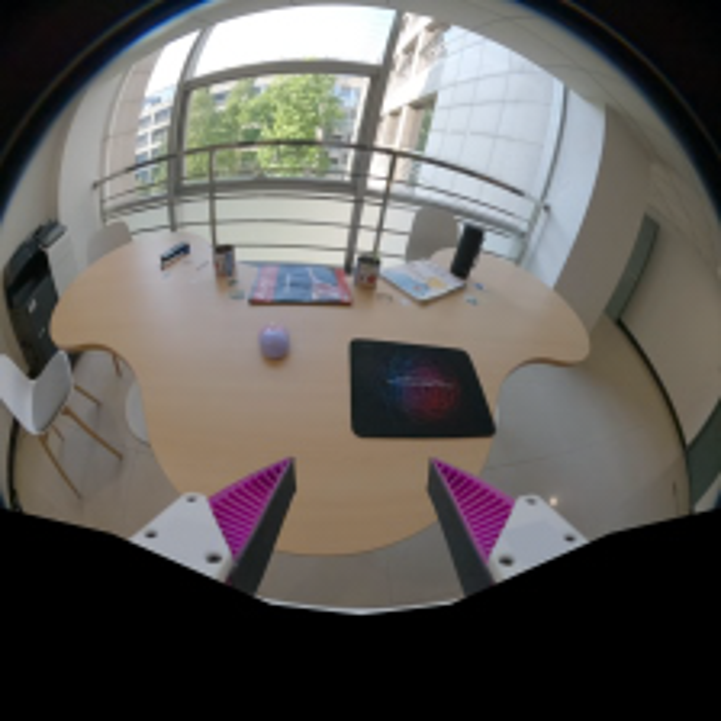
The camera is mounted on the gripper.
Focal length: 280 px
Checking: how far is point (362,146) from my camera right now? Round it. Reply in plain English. Relative to the camera, point (362,146) sits at a depth of 1.5 metres.
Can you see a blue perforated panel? no
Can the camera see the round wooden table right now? yes
